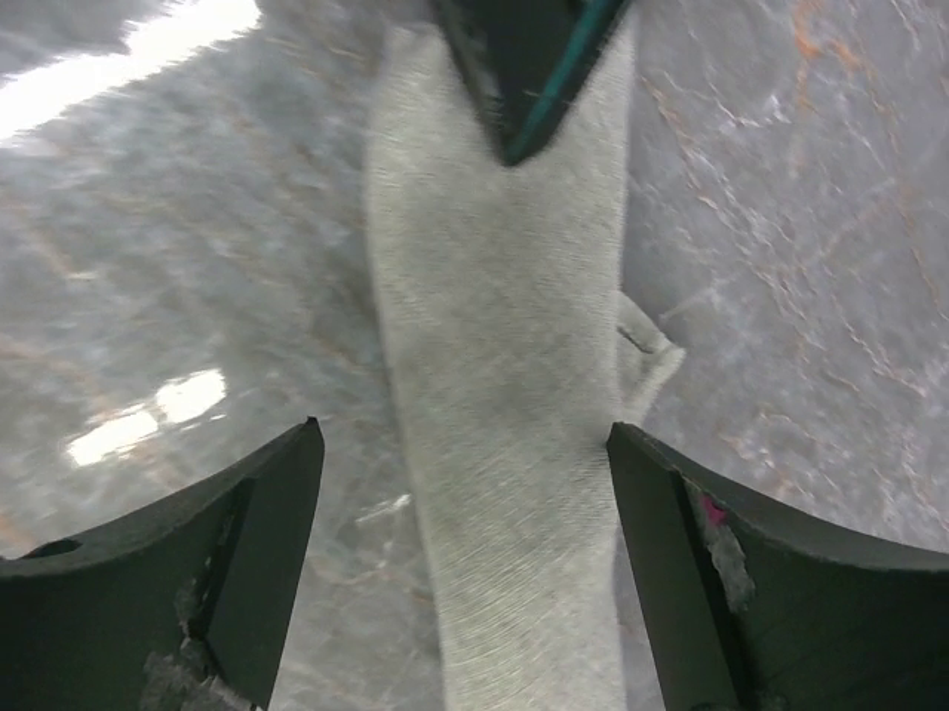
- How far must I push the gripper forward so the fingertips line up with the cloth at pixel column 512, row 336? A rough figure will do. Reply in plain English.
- 1 in or so.
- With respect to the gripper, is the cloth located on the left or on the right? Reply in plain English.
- Should be right.
